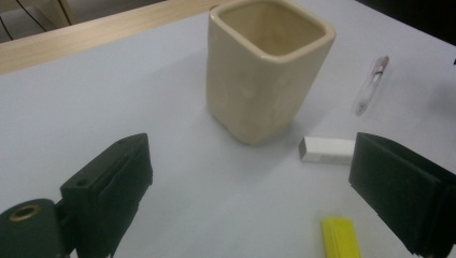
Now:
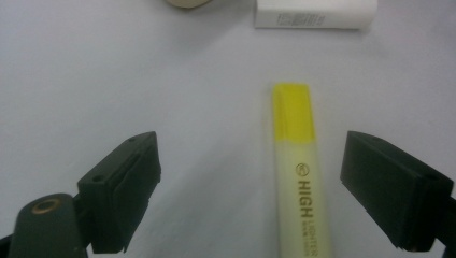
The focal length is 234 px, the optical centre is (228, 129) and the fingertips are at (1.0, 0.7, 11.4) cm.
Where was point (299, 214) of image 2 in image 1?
out of view
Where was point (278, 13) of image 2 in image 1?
[321, 155]
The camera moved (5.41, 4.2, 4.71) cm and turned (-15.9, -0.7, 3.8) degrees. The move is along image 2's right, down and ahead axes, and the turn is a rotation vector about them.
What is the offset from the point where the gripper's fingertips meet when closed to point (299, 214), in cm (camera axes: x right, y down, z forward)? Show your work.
In image 1: out of view, so can't triangulate
Depth: about 12.4 cm
Right of the camera = (x - centre x) * depth / focal length = (299 - 228) * 12.4 / 234 = 3.8 cm
Down from the camera = (y - centre y) * depth / focal length = (214 - 129) * 12.4 / 234 = 4.5 cm
From the fingertips = (right, down, depth) - fingertips = (3.8, 4.5, 12.4) - (1.0, 0.7, 11.4) = (2.8, 3.8, 1.0) cm
Is that point where the fingertips would close? no
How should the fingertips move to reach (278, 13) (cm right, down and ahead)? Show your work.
In image 1: (321, 155)
Lens distortion: small
Corrected for the turn = (321, 155) rotated by (15.9, 0.7, -3.8) degrees = (325, 83)
Disparity in y = 83 - 13 = 70 px
Pixels from centre = 83 - 129 = -46 px
Depth = (focal length * move down - pixels from centre * move ahead) / disparity = (234 * 4.2 - (-46) * 4.71) / 70 = (982.8 - (-216.66)) / 70 = 1199.46 / 70 = 17.1 cm
Right of the camera = (x - centre x) * depth / focal length = (278 - 228) * 17.1 / 234 = 3.7 cm
Down from the camera = (y - centre y) * depth / focal length = (13 - 129) * 17.1 / 234 = -8.5 cm
From the fingertips = (right, down, depth) - fingertips = (3.7, -8.5, 17.1) - (1.0, 0.7, 11.4) = (2.7, -9.2, 5.7) cm
Is that point where the fingertips would close? no
